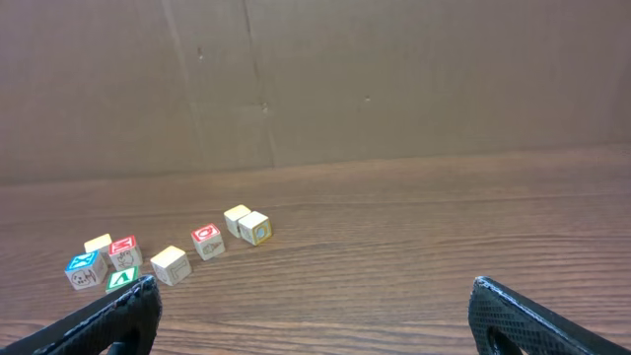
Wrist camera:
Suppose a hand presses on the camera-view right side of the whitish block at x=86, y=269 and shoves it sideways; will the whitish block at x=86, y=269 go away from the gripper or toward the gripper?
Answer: away from the gripper
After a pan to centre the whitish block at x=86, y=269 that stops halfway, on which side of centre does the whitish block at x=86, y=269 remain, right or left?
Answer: left
